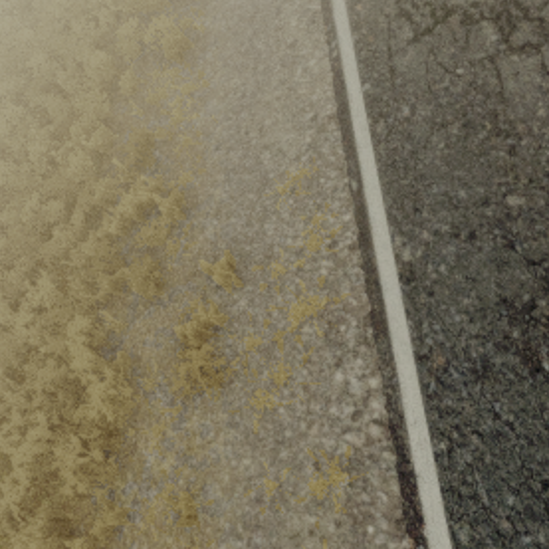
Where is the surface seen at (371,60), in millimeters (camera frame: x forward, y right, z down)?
(7610, 1104, -2550)

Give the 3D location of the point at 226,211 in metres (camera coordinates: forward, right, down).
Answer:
(7.91, -0.62, -0.81)

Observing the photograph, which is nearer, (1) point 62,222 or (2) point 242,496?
(2) point 242,496

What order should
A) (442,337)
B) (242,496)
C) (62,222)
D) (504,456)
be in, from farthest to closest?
(62,222) > (242,496) > (442,337) > (504,456)

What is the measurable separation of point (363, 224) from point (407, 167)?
735 millimetres

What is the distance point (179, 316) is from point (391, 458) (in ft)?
8.99

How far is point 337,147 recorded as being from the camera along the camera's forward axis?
752cm

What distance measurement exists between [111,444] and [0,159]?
6220 mm

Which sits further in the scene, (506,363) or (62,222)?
(62,222)

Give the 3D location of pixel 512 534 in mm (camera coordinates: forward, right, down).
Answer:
(5408, 1634, 1826)

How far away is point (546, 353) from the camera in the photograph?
5719 mm

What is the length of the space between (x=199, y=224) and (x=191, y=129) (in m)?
1.59

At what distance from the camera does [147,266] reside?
767cm

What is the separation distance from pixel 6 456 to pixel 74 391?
142 centimetres

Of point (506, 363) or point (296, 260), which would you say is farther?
point (296, 260)

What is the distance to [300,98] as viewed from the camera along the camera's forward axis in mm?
8072

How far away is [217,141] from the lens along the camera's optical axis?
8426 mm

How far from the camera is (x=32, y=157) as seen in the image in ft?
32.3

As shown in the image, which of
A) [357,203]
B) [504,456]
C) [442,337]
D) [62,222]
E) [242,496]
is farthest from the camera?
[62,222]

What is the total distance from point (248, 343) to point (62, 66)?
7.17m

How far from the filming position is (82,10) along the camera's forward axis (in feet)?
36.7

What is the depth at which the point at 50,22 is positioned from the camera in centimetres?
1102

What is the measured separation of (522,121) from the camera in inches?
256
